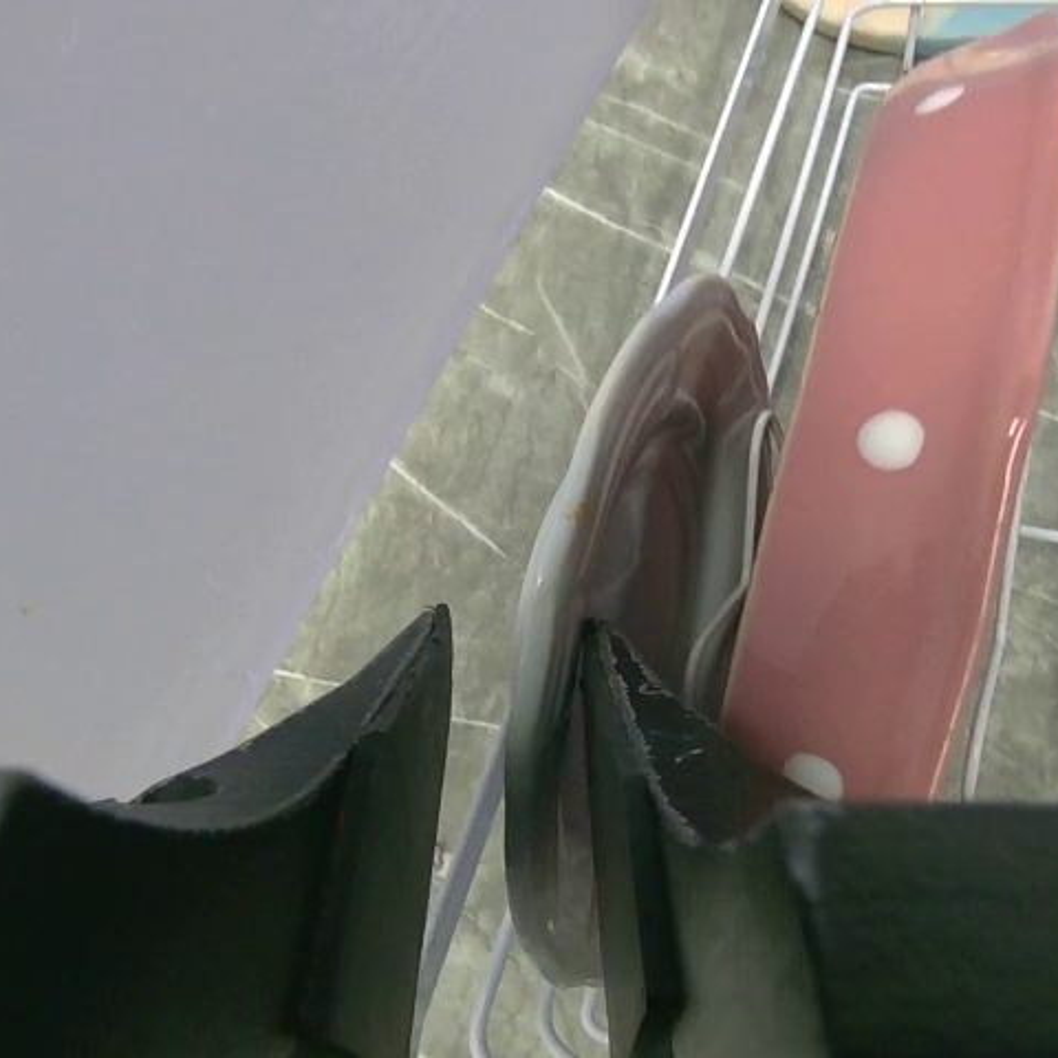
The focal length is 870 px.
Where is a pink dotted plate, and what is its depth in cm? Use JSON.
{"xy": [860, 638], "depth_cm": 9.5}
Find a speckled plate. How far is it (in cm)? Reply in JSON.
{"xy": [640, 541], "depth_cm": 18.0}
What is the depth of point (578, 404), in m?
0.339
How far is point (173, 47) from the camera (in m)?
0.218
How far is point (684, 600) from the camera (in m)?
0.198
